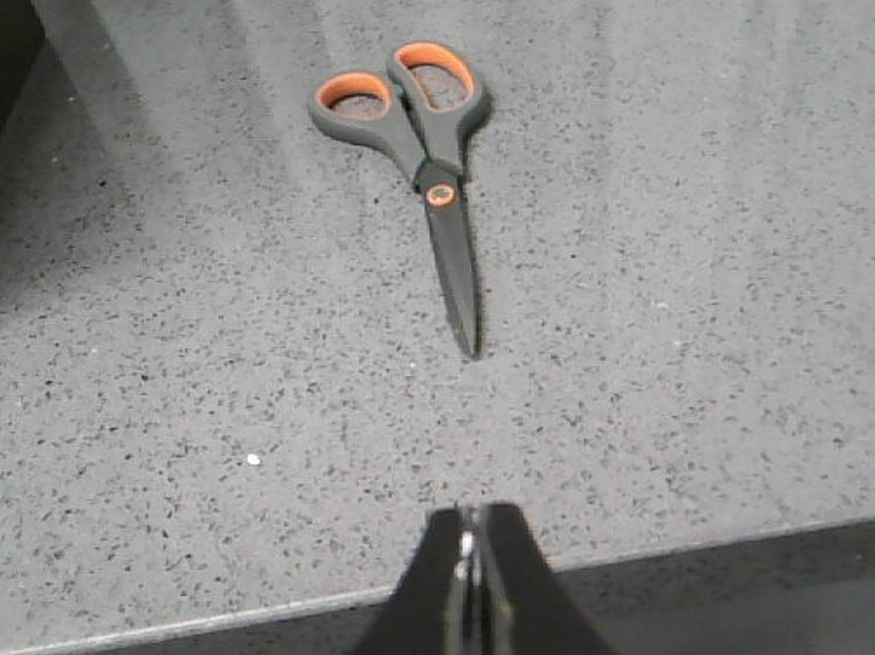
The scissors @ column 430, row 156 is positioned to the gripper's left.
Projected onto the approach axis, the distance from the fingertips to the scissors @ column 430, row 156 comes to 25.8 centimeters.
In the end effector frame, the vertical misalignment between the approach axis and the scissors @ column 430, row 156 is 1.7 centimeters up.
